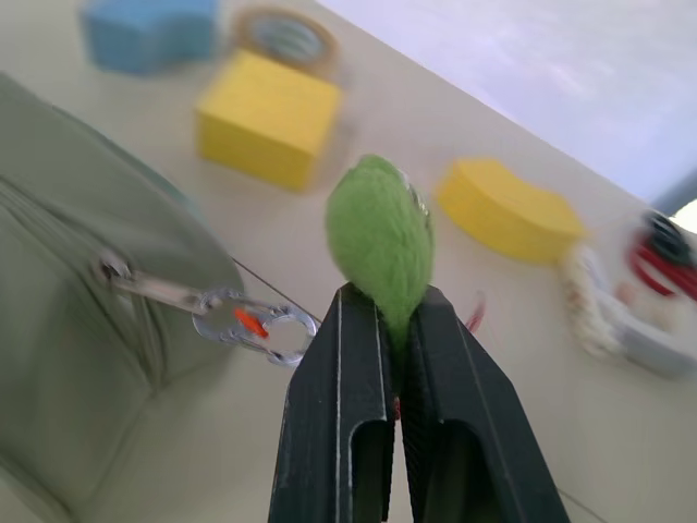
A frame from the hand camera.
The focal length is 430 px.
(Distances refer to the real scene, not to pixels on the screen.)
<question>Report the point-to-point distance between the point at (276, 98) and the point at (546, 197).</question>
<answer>~27.2 cm</answer>
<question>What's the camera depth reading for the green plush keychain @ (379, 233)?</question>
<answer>~7.6 cm</answer>
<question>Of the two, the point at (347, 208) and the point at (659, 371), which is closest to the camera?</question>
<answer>the point at (347, 208)</answer>
